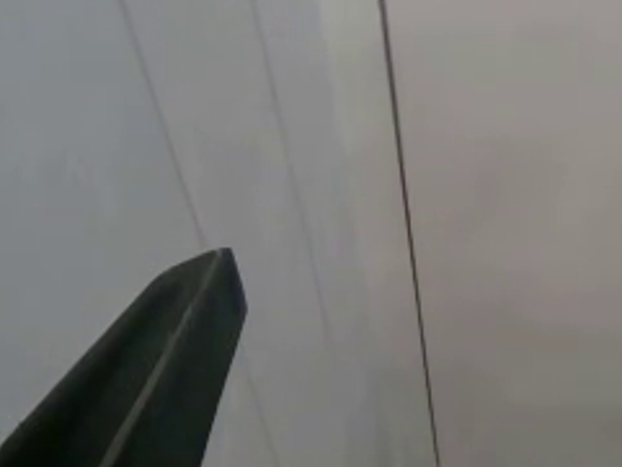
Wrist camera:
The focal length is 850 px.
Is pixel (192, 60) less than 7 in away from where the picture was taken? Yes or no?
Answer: no
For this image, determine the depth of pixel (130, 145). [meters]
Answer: 0.242 m
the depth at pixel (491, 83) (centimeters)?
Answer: 47.4 cm
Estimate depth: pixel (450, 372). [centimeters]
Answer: 63.5 cm
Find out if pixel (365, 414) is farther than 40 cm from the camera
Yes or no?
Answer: yes
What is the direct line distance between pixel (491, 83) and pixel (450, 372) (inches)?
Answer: 9.8 in
